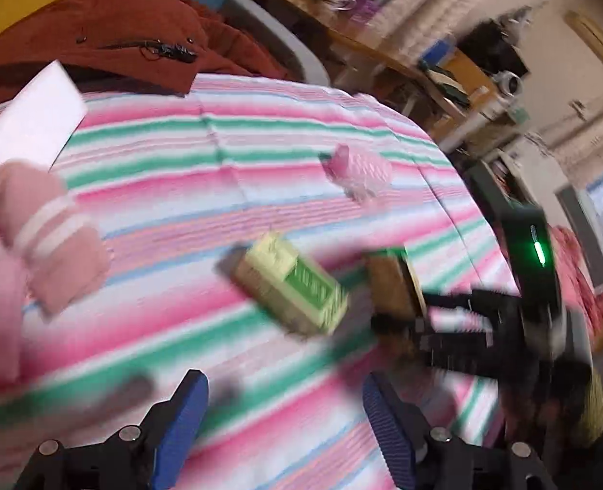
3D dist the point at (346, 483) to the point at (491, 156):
2750 millimeters
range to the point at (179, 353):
148 millimeters
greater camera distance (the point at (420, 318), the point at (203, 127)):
the point at (203, 127)
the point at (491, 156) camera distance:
2142 millimeters
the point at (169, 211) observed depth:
190 millimeters
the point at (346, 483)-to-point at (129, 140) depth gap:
47 millimeters
